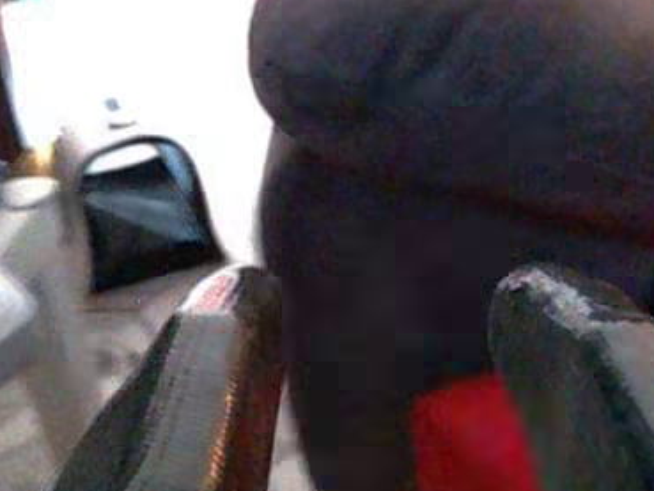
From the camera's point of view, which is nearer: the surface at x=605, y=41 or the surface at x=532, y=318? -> Of the surface at x=605, y=41 and the surface at x=532, y=318, the shallower in depth is the surface at x=532, y=318.
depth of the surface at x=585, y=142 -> The surface at x=585, y=142 is at a depth of 0.325 m.
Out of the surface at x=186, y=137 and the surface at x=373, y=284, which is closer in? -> Of the surface at x=186, y=137 and the surface at x=373, y=284, the lower depth value goes to the surface at x=373, y=284.
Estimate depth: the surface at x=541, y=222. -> The distance from the camera to the surface at x=541, y=222 is 0.368 m.
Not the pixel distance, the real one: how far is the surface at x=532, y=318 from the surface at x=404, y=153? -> The surface at x=532, y=318 and the surface at x=404, y=153 are 0.251 m apart.
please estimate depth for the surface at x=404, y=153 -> The camera depth at the surface at x=404, y=153 is 0.337 m.
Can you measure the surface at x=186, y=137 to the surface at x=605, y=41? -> distance from the surface at x=186, y=137 to the surface at x=605, y=41 is roughly 0.785 m
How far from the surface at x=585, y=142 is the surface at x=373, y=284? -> Straight-line distance, the surface at x=373, y=284 to the surface at x=585, y=142: 0.147 m.
